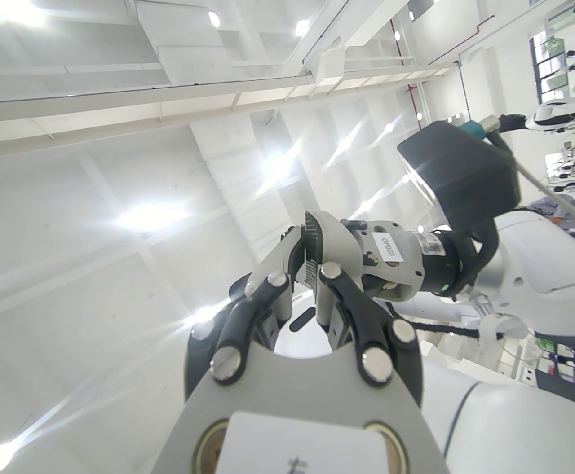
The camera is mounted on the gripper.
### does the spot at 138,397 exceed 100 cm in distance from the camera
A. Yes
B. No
A

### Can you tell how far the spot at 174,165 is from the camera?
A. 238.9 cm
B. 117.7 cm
A

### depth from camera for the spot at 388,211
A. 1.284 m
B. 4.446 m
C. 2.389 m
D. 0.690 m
B

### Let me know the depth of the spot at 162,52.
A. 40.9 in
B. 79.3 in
B

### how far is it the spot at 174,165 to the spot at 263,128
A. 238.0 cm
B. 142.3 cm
B

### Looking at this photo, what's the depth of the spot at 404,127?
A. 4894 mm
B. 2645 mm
A

